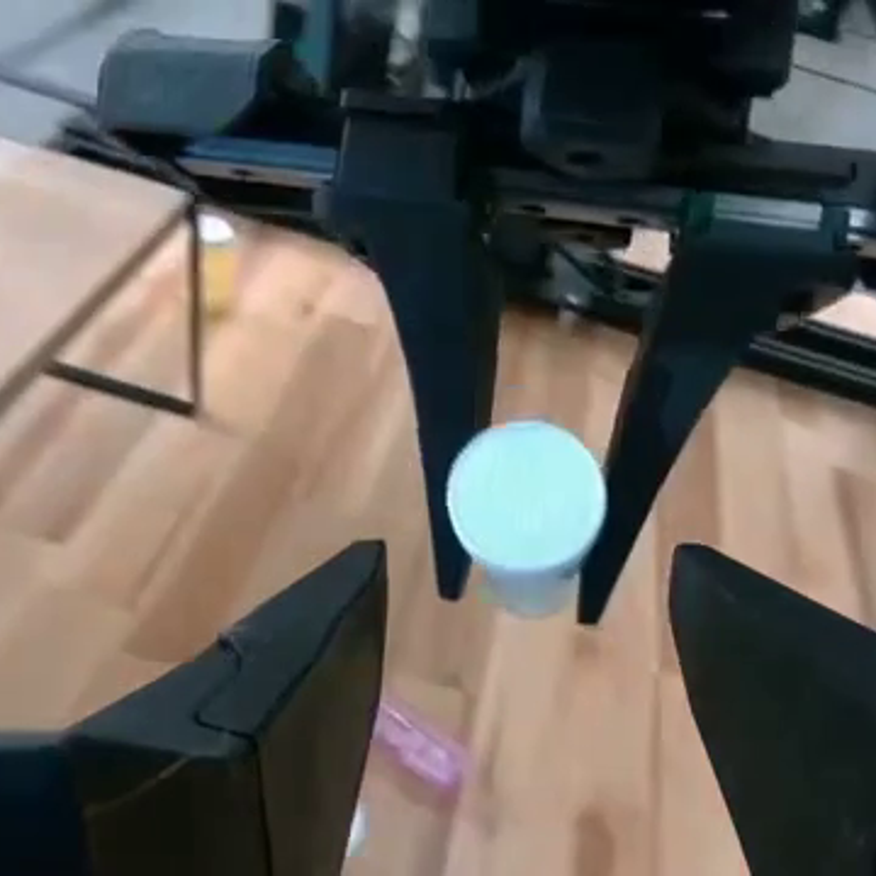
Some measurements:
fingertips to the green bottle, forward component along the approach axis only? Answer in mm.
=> 24
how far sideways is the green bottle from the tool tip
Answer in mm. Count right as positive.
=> -1
